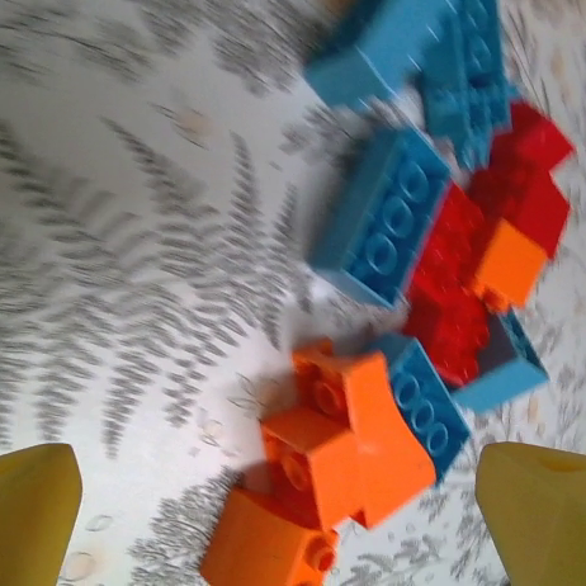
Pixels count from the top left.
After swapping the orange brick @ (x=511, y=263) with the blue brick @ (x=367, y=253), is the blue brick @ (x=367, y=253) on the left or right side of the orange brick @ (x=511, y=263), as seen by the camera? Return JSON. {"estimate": "right"}
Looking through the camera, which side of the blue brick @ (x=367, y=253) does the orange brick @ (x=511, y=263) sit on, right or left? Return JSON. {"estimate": "right"}
